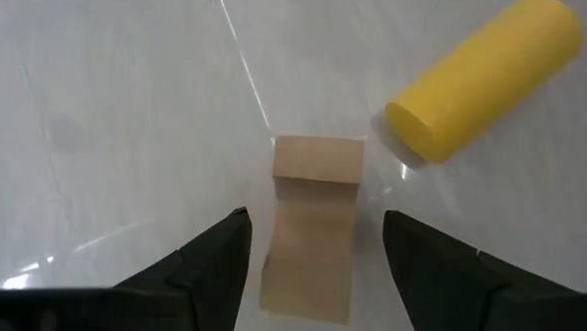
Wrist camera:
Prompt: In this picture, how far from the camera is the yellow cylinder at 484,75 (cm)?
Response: 10.3

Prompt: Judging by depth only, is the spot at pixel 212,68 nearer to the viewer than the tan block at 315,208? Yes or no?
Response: no

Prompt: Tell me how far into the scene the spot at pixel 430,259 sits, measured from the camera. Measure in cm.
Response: 7.7

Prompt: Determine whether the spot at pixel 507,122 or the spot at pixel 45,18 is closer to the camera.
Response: spot at pixel 507,122

